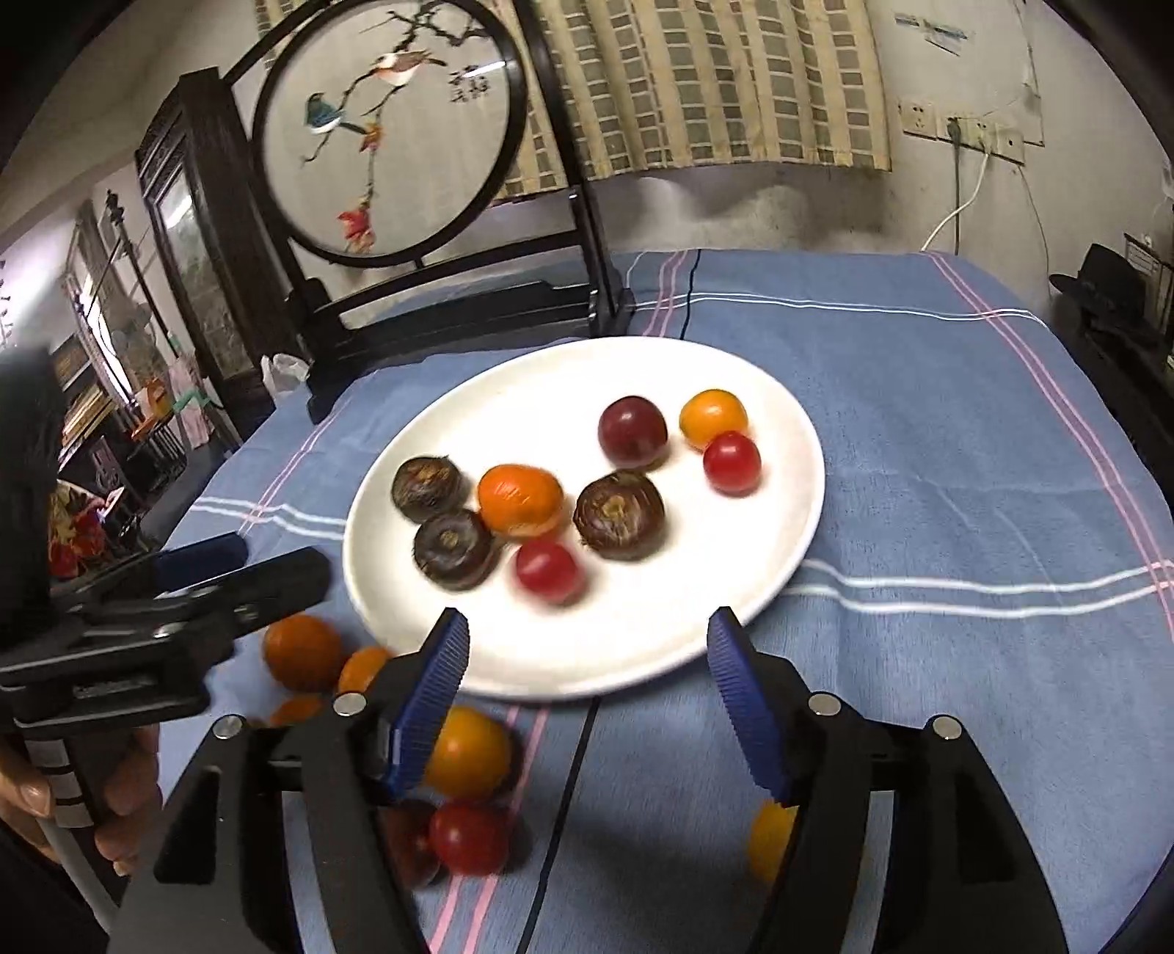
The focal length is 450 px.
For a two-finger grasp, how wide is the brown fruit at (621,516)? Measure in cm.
Roughly 4.0 cm.
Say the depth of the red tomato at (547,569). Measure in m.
About 0.180 m from the camera.
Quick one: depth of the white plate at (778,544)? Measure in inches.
7.0 in, roughly.
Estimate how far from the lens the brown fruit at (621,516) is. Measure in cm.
Somewhere near 20.0 cm.
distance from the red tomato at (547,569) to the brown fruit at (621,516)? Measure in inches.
The distance is about 1.7 in.
